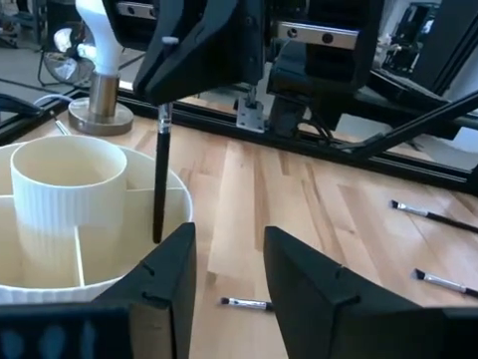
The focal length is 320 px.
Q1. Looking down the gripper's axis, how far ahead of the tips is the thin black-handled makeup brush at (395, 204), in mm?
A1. 328mm.

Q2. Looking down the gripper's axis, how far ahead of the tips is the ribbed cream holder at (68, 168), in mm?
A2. 97mm.

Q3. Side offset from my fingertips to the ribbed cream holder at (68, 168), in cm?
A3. 9.7cm left.

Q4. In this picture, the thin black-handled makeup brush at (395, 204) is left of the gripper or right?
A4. Right.

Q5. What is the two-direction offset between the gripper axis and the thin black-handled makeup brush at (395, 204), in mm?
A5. 264mm right / 133mm down.

